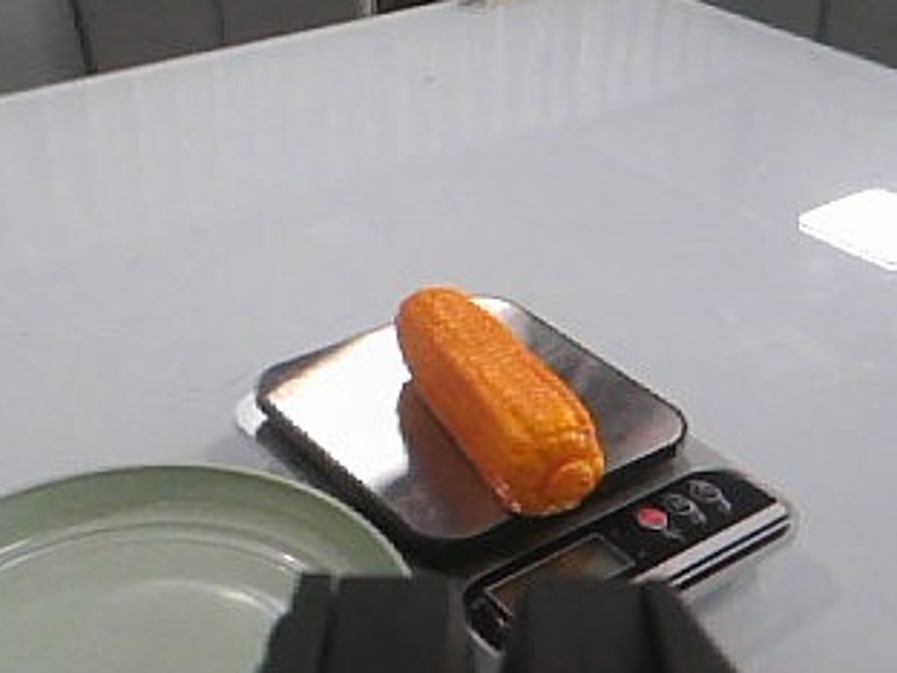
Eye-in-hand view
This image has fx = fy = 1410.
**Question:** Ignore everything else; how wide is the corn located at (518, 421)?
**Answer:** Close to 4.4 cm.

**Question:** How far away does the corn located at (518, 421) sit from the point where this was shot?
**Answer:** That's 50.2 cm.

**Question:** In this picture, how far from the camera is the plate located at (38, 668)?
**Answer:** Roughly 48.0 cm from the viewpoint.

